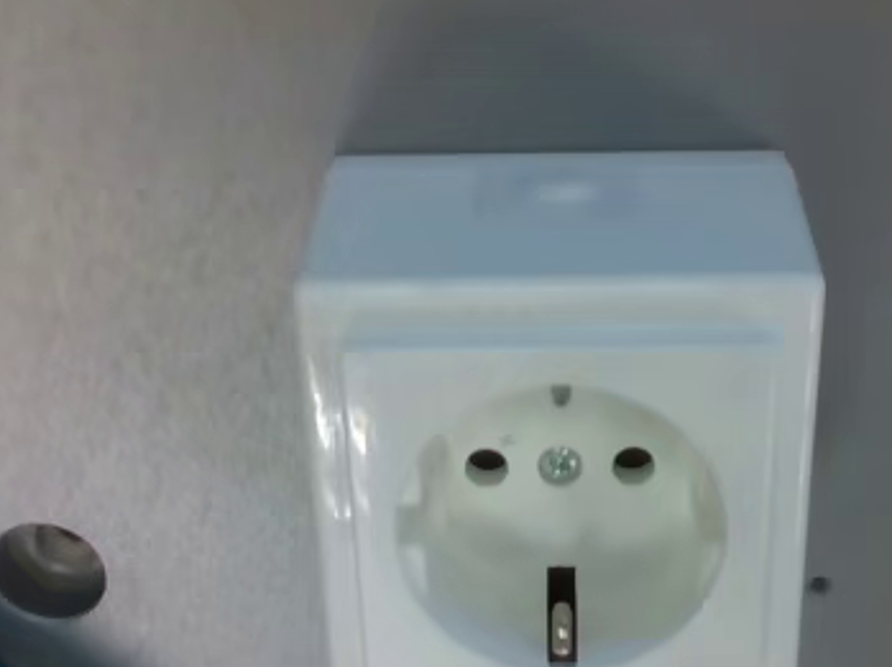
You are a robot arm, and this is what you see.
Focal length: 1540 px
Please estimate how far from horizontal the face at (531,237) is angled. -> 88 deg.
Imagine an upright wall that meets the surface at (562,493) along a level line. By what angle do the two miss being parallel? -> 83 deg.
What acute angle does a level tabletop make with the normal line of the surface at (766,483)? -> 70 deg.
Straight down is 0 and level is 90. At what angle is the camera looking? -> 25 deg.
